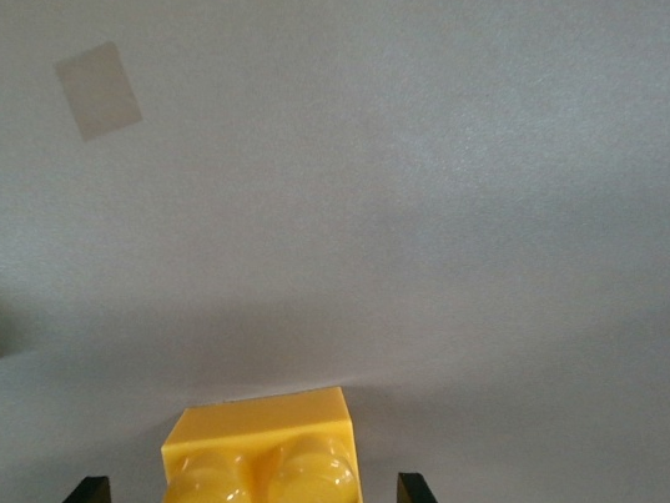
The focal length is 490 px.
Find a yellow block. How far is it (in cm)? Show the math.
Location: (265, 458)
Edges: (169, 485), (356, 458)
Size in pixels = sqrt((356 - 169)**2 + (485 - 458)**2) = 189 px
Actual size ~ 5.8 cm
Depth = focal length * actual size / size in pixels = 490 * 5.8 / 189 = 15.0 cm
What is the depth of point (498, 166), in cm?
18.0
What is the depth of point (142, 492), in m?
0.195
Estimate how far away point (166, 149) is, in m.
0.178
